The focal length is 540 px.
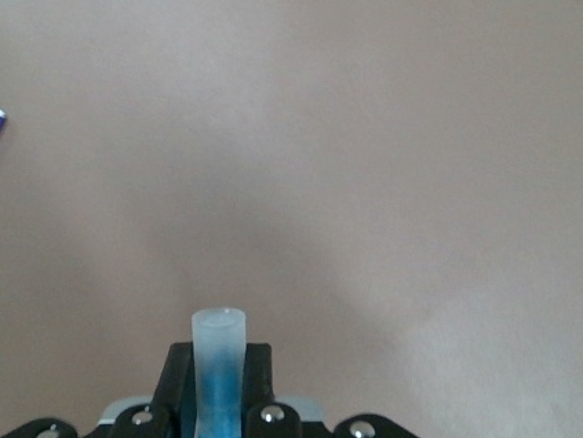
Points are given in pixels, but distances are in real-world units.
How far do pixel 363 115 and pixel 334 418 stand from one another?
233mm

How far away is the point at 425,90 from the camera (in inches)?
17.08

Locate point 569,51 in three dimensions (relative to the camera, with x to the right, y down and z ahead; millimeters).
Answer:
(217, -131, 420)

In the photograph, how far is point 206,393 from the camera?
0.494 ft

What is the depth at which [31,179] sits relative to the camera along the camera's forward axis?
1.581ft

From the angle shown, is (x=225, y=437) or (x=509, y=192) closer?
(x=225, y=437)

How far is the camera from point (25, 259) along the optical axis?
46.4 centimetres

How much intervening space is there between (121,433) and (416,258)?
320 millimetres

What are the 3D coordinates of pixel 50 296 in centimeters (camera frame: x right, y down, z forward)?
(-20.8, 6.7, 45.1)

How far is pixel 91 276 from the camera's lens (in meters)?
0.449

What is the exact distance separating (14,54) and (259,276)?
0.352 meters

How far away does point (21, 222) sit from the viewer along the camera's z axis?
47.3 centimetres

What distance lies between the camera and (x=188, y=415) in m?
0.140

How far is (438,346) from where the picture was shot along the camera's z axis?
390mm

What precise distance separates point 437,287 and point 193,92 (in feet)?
0.865

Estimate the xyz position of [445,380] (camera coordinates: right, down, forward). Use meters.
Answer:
(0.106, 0.111, 0.384)

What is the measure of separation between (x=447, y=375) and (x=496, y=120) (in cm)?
19.4

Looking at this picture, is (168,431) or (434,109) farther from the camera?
(434,109)

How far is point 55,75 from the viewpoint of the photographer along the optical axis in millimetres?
505

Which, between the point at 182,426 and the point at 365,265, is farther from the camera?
the point at 365,265

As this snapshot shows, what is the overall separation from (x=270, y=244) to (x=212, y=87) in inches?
6.07

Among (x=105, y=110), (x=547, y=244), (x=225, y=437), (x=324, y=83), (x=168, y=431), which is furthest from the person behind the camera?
(x=105, y=110)

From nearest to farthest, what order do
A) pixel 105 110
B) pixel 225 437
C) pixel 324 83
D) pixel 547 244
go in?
pixel 225 437 → pixel 547 244 → pixel 324 83 → pixel 105 110
